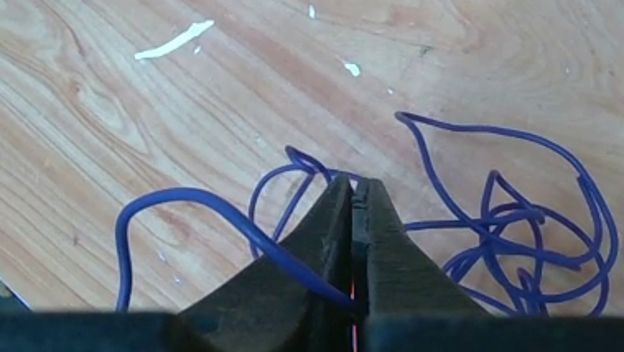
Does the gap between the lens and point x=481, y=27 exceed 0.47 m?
no
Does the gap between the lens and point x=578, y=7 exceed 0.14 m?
yes
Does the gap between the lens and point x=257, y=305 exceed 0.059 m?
yes
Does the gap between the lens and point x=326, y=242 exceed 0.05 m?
yes
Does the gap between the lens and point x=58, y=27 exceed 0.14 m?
yes
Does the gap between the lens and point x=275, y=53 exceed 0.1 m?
yes
